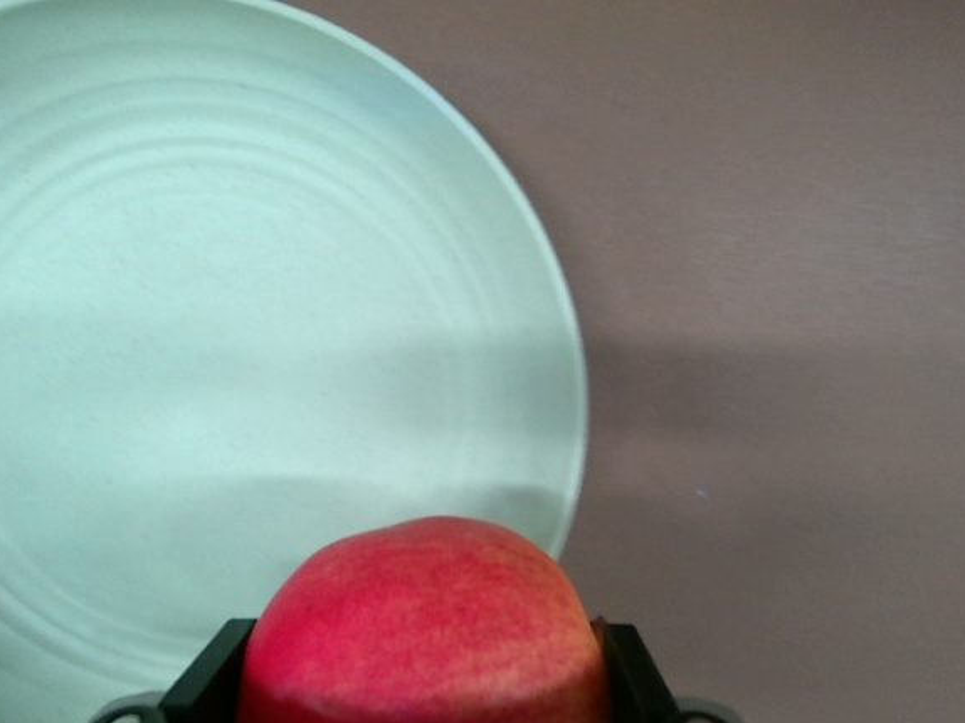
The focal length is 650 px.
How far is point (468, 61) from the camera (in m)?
0.195
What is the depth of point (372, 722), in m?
0.111
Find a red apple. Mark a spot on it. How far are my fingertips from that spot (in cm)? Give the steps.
Where the fingertips would meet: at (437, 643), depth ≈ 16.4 cm
Red apple: at (422, 663), depth ≈ 11.4 cm
Forward = object depth - fingertip depth = 11.4 - 16.4 = -5.0 cm
Right of the fingertips ≈ 0.1 cm
Down from the fingertips ≈ -1.4 cm
Distance = √(forward² + right² + down²) = √((-5.0)² + 0.1² + (-1.4)²) = 5.2 cm
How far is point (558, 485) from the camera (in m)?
0.197
